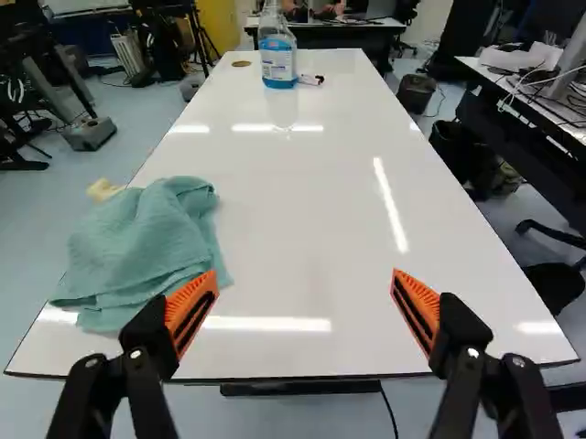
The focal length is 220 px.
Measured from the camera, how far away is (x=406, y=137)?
1.608 feet

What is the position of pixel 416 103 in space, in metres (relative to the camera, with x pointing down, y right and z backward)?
(-1.074, 0.991, -1.872)

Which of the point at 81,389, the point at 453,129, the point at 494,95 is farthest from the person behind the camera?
the point at 453,129

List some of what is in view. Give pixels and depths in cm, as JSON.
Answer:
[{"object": "spray bottle", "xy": [277, 55], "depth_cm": 62.0}, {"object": "table", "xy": [302, 192], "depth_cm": 37.5}, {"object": "green towel", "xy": [146, 242], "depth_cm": 24.7}, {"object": "marker pen", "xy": [312, 80], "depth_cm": 70.5}]

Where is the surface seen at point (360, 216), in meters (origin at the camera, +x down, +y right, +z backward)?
(-0.018, 0.090, -0.334)

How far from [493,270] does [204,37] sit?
427.1 centimetres

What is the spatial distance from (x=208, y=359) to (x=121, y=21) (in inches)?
195.94

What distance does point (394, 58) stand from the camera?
11.463 ft

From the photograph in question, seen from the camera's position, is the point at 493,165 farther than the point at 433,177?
Yes

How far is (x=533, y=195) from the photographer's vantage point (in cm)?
147.6

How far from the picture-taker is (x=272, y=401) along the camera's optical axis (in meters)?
0.79

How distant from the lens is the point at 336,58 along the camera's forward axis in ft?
2.97

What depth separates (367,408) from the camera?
2.538 ft

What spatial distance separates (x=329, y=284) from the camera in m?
0.26

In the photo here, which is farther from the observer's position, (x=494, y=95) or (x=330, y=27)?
(x=330, y=27)

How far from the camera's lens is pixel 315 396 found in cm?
80.1

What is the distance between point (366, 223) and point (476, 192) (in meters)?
1.59

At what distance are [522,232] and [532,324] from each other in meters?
1.49
